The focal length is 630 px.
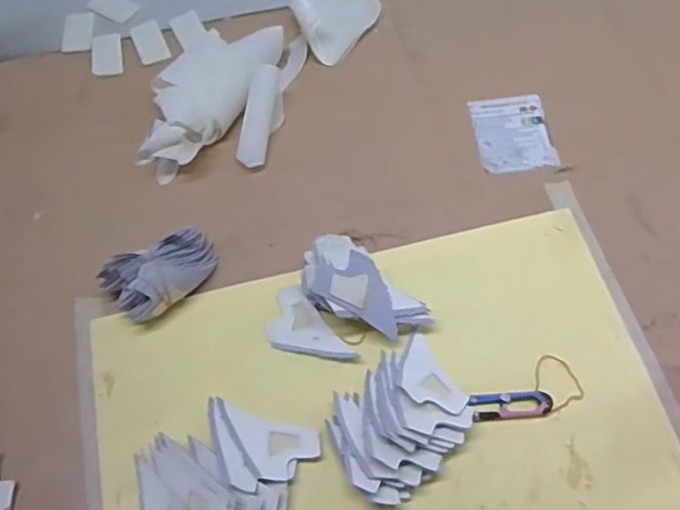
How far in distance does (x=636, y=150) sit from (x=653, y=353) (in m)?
0.20

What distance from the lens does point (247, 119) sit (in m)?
0.61

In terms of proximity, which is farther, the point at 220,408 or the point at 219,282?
the point at 219,282

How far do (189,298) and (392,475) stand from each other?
9.06 inches

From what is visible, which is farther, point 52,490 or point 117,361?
point 117,361

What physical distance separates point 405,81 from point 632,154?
0.766 ft

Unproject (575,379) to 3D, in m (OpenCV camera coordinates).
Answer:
(0.191, 0.101, 0.500)

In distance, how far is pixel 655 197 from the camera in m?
0.57

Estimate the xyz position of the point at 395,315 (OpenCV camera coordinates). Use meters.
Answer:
(0.046, 0.049, 0.510)

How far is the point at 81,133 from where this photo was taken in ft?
2.06

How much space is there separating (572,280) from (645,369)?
95 millimetres

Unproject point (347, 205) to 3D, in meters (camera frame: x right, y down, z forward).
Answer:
(0.007, -0.046, 0.584)

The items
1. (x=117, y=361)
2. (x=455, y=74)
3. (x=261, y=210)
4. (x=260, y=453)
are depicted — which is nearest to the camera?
(x=260, y=453)

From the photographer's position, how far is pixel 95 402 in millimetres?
512

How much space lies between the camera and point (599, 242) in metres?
0.56

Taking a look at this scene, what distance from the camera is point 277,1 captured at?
0.71m

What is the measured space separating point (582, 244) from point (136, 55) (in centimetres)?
49.0

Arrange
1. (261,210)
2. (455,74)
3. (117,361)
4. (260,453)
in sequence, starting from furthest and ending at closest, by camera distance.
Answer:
(455,74)
(261,210)
(117,361)
(260,453)

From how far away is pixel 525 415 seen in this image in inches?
19.10

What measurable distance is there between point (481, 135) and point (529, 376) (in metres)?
0.24

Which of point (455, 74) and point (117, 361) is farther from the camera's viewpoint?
point (455, 74)

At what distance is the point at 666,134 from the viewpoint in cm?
60.0

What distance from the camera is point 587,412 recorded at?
48.6 cm
